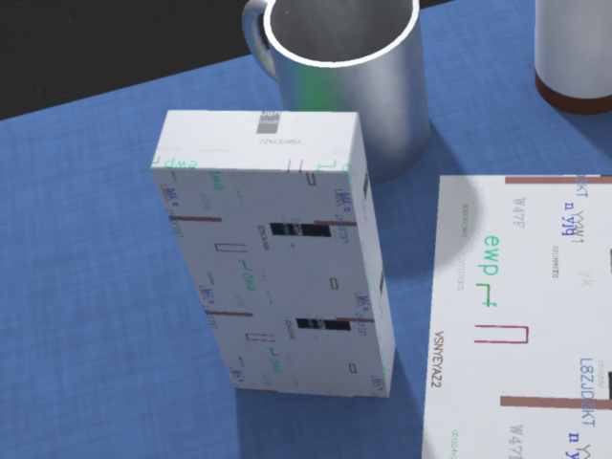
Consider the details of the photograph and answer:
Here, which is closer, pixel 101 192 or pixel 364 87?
pixel 364 87

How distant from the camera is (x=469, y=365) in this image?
626mm

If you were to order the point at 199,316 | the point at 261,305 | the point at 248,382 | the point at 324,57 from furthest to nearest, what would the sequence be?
the point at 324,57 > the point at 199,316 > the point at 248,382 > the point at 261,305

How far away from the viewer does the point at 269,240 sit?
0.520 metres

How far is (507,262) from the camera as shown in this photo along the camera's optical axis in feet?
2.176

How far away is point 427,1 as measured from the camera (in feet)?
6.337

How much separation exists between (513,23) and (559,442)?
31.3 cm

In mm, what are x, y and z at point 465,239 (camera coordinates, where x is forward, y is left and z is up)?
(678, -93, -6)

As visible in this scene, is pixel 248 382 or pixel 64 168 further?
pixel 64 168

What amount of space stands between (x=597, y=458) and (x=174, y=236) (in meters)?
0.284

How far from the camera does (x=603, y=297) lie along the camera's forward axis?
63.9cm

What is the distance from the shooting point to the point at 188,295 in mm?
682

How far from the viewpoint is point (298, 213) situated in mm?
501

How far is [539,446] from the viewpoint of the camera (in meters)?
0.591

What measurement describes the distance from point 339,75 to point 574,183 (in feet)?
0.531

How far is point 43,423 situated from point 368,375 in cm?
18.5

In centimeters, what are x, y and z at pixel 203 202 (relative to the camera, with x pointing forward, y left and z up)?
(50.5, 4.5, 1.2)

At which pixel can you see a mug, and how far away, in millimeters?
(353, 84), 643 millimeters
